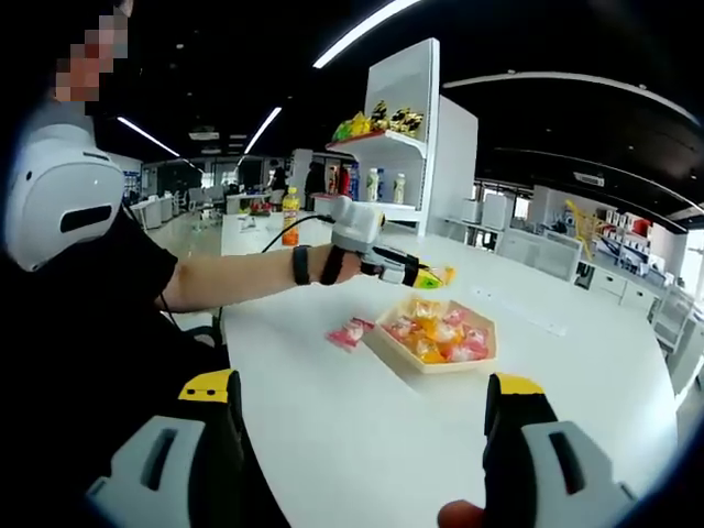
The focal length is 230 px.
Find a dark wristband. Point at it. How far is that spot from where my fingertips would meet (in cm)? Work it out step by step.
Where the fingertips would meet: at (381, 359), depth ≈ 12.8 cm
Dark wristband: at (301, 277), depth ≈ 36.8 cm
Forward = object depth − fingertip depth = 36.8 − 12.8 = 24.0 cm
Right of the fingertips ≈ -10.9 cm
Down from the fingertips ≈ -3.5 cm
Straight-line distance = √(forward² + right² + down²) = √(24.0² + (-10.9)² + (-3.5)²) = 26.6 cm
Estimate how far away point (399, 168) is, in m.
1.279
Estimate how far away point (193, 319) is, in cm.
43.7
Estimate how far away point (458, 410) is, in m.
0.223
